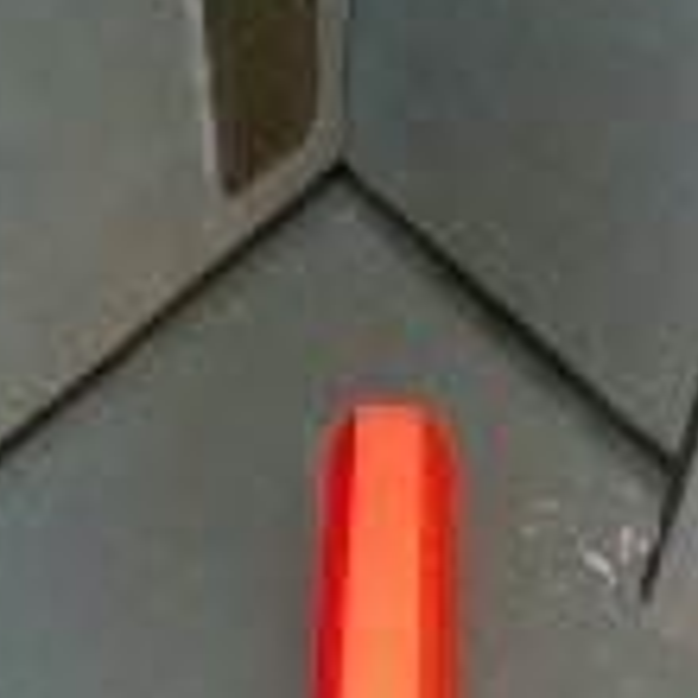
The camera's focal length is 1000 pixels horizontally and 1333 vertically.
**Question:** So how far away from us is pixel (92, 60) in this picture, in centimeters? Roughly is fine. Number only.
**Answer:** 39

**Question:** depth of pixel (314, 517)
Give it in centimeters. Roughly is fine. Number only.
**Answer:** 35

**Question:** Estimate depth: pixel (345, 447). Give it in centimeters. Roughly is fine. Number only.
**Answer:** 32

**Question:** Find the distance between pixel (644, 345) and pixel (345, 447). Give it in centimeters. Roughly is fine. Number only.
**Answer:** 11

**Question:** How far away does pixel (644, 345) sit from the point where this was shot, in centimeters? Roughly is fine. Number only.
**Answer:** 36

